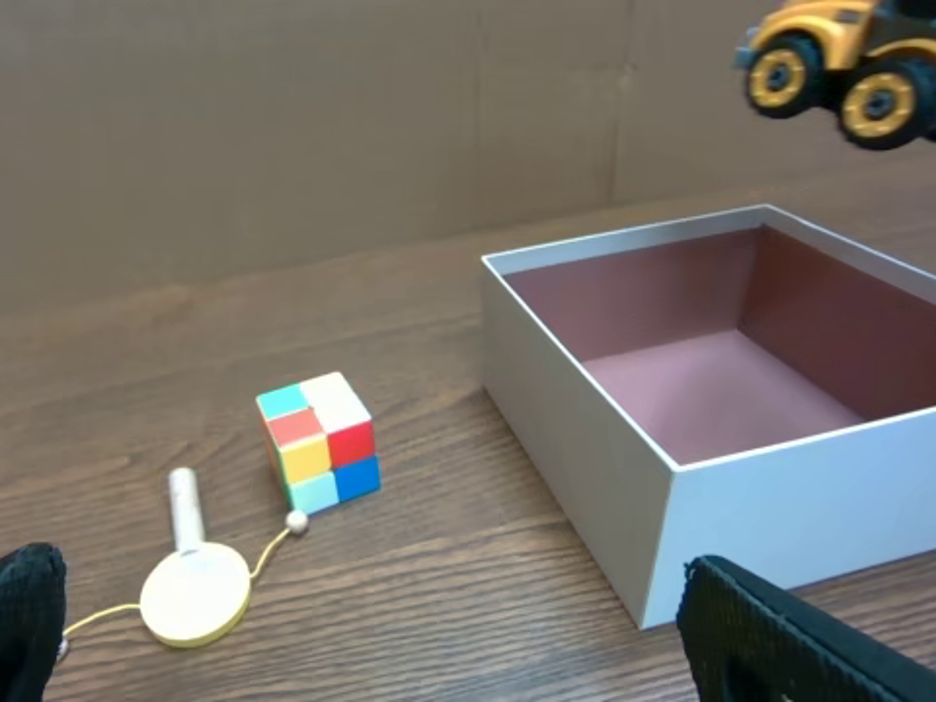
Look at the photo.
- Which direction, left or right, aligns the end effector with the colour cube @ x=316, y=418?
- left
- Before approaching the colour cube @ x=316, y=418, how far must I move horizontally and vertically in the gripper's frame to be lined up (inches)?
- left 1 in, down 4 in
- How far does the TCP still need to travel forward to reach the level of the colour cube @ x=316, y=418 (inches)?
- 8 in
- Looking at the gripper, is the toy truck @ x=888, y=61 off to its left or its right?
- right
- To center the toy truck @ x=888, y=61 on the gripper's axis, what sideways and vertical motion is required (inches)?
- right 7 in, up 3 in
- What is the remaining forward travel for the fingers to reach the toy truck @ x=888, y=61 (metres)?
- 0.18 m
